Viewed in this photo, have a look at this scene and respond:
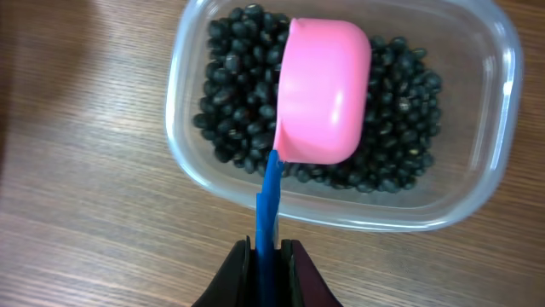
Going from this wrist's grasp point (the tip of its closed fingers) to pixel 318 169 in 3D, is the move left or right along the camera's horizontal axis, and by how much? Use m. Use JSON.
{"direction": "right", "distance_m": 0.029}

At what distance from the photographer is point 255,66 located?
0.514 ft

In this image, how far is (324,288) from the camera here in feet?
0.207

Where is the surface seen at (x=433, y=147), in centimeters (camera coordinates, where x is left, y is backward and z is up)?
(-11.6, -19.4, 0.4)

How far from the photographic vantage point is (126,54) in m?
0.210

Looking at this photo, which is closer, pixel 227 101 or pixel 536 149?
pixel 227 101

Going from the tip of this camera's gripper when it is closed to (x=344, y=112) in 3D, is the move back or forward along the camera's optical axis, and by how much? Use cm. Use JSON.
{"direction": "forward", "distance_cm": 3.0}

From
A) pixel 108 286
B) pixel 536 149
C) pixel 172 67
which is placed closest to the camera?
pixel 172 67

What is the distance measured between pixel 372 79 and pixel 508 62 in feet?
0.206

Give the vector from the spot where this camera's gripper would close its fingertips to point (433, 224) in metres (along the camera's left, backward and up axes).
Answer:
(-0.075, -0.031, 0.002)

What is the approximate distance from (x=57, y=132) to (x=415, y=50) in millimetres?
261

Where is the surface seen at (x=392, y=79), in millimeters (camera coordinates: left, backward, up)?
(-74, -164, 44)

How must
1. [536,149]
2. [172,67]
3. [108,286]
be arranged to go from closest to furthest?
1. [172,67]
2. [536,149]
3. [108,286]

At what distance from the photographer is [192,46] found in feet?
0.442

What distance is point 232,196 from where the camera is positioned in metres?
0.136

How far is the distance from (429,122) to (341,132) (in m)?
0.072

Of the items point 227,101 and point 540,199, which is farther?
point 540,199

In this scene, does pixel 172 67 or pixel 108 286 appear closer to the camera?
pixel 172 67

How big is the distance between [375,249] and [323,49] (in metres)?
0.148

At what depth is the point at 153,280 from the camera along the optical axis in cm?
21.0

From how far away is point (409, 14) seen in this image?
0.195m

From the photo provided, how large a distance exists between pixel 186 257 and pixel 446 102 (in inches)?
8.66

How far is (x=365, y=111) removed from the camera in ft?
0.561

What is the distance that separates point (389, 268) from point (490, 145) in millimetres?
114

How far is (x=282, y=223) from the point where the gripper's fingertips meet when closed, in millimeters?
110

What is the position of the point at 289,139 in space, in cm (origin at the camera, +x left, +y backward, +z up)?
(-1.0, -13.0, 0.6)

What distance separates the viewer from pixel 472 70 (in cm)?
19.2
